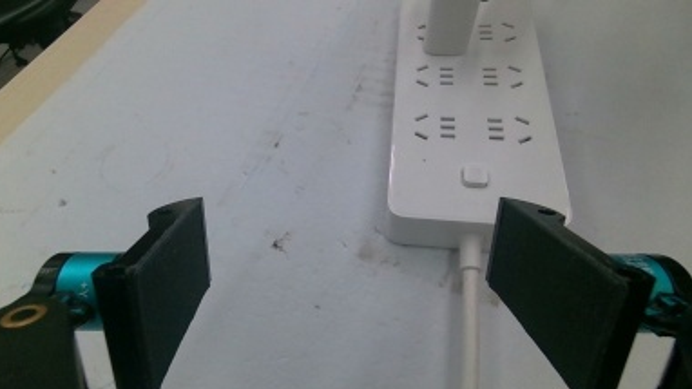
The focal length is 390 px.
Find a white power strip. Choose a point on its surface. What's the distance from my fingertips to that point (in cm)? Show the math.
Where the fingertips would meet: pixel (347, 243), depth ≈ 11.4 cm
White power strip: pixel (475, 142), depth ≈ 21.1 cm
Ahead = object depth - fingertip depth = 21.1 - 11.4 = 9.7 cm
Right of the fingertips ≈ 7.8 cm
Down from the fingertips ≈ -4.8 cm
Total distance = sqrt(ahead^2 + right^2 + down^2) = sqrt(9.7^2 + 7.8^2 + (-4.8)^2) = 13.3 cm
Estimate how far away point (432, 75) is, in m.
0.24
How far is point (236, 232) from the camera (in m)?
0.24
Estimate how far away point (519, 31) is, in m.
0.25
